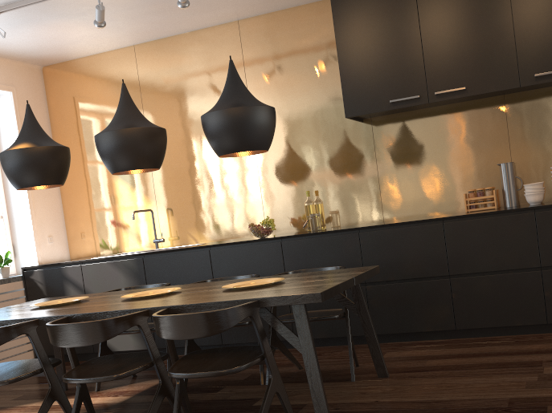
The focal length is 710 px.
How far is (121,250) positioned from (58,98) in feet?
5.30

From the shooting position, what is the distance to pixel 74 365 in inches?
147

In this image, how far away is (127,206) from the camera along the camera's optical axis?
6848 millimetres

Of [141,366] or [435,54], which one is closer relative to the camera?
[141,366]

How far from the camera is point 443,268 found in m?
5.02

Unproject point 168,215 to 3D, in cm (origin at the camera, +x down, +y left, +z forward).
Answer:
(9, 100, 668)

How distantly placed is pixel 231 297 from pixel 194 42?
3619 mm

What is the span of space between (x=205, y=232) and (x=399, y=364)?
8.63ft

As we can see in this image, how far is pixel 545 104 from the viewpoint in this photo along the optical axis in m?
5.38

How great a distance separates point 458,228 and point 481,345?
0.83 metres

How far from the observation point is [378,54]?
17.7 ft

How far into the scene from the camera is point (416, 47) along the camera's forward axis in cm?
527

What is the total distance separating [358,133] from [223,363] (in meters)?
3.11

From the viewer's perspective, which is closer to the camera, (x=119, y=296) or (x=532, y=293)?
(x=119, y=296)

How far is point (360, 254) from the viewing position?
5.26 metres

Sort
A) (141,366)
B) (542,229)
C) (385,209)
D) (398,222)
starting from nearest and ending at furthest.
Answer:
(141,366)
(542,229)
(398,222)
(385,209)

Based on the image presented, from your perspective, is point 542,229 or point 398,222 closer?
point 542,229

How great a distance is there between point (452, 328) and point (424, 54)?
2014 mm

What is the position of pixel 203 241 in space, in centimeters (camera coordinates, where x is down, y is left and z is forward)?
(33, 66, 655)

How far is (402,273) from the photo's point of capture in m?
5.14

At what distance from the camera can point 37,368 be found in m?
3.85

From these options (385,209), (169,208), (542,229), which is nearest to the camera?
(542,229)

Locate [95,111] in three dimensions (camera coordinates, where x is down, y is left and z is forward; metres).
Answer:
(-0.91, 1.72, 6.94)
